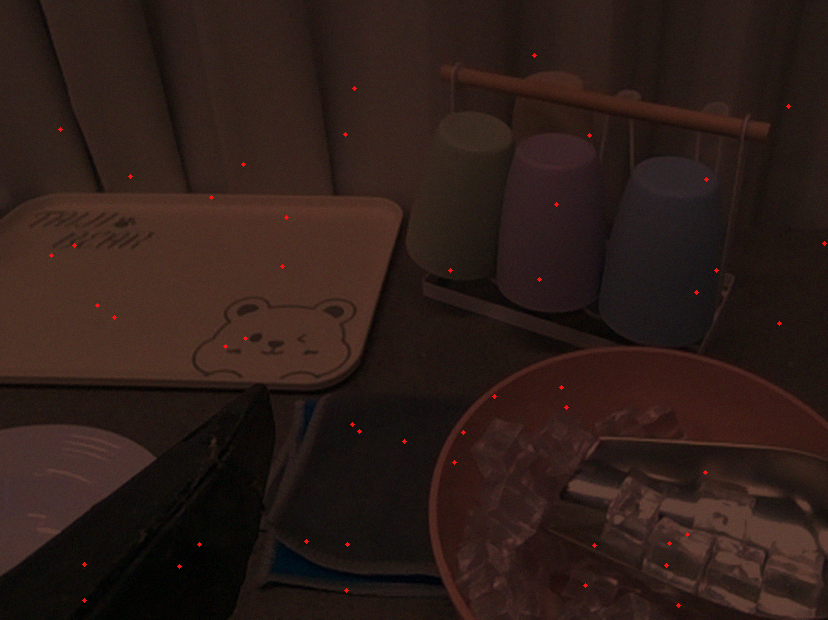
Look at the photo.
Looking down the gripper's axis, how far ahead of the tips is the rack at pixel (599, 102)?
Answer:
16.9in
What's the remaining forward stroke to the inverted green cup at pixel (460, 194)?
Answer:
14.9in
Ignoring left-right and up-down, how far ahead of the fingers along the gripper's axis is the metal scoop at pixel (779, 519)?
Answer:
5.4in
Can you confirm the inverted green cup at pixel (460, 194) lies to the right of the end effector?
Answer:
No
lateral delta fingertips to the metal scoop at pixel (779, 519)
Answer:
Right 4.4in
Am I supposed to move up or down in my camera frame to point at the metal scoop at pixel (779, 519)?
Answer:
Down
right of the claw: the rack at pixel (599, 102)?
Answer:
Yes
